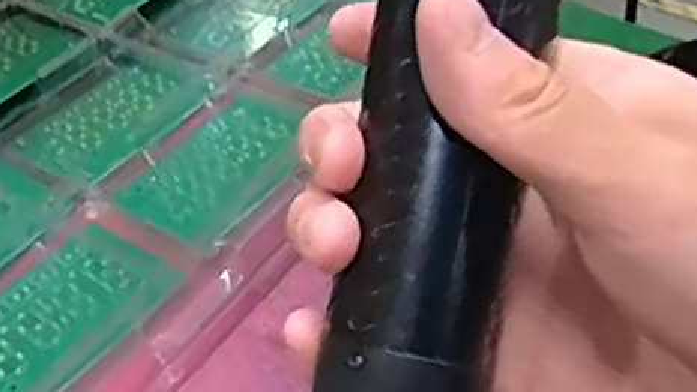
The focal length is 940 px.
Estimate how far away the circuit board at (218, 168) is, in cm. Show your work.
Endpoints: (153, 226), (297, 112)
Actual size ≈ 8.6 cm
Apparent size = √((297 - 153)² + (226 - 112)²) = 184 px
Depth = focal length × actual size / apparent size = 940 × 8.6 / 184 = 43.9 cm
